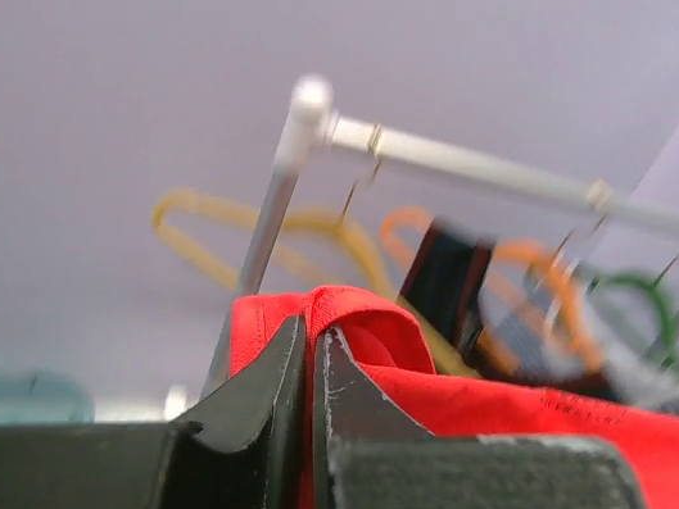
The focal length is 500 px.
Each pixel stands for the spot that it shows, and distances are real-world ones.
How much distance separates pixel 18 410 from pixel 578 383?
0.692 m

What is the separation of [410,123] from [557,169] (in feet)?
0.857

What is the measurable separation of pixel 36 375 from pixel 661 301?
770 millimetres

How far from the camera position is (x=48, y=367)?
2.312ft

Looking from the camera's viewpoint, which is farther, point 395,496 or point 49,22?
point 49,22

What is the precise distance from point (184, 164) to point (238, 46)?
15.1 cm

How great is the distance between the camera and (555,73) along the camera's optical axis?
643 millimetres

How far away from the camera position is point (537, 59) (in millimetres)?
625

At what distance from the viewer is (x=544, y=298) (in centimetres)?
71.8

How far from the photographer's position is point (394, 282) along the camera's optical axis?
0.781 meters

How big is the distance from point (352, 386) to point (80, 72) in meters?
0.531

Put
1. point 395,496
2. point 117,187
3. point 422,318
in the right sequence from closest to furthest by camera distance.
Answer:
1. point 395,496
2. point 117,187
3. point 422,318

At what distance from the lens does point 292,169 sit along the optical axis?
1.279ft

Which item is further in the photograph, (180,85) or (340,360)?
(180,85)

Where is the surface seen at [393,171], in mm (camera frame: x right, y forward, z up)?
(72, 664, 111)

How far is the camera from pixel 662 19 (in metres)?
0.638

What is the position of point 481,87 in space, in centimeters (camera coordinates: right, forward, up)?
(18.0, 62.9, 21.1)

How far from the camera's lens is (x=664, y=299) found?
54.7cm

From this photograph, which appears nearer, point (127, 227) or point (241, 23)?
point (241, 23)

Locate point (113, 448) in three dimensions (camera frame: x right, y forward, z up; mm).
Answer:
(-15, 33, -13)

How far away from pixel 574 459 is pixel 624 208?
52.5cm

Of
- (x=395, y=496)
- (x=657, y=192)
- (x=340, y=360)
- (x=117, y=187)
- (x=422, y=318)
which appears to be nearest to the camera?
(x=395, y=496)

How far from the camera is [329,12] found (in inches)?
20.93
